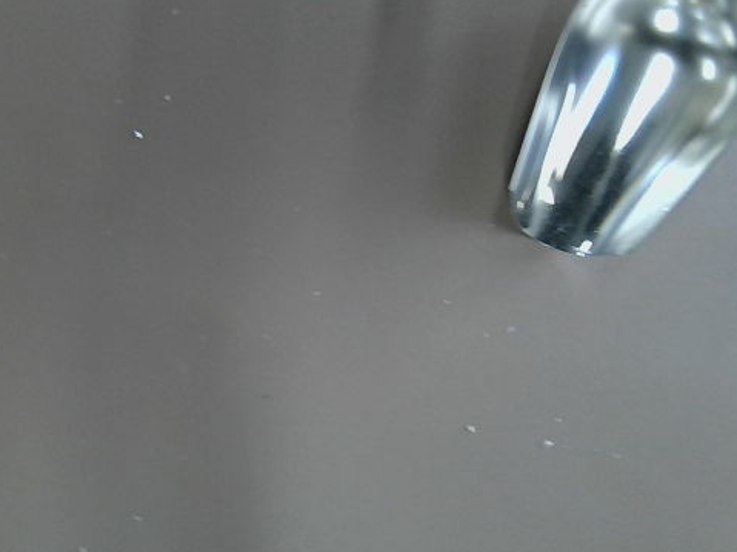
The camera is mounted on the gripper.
The camera's distance to point <645, 131> comes out to 34.4 cm.
The depth of point <519, 435> is 37.2 cm.
Looking through the camera, point <505, 289> is about 36.7 cm away.
Going straight from point <505, 289> to point <594, 186> covers 6.7 cm.
The range from the camera to point <33, 183> is 34.6 cm.
From the look of it, point <594, 186> is 34.9 cm from the camera.
Point <517, 109> appears at a camera distance of 36.2 cm.
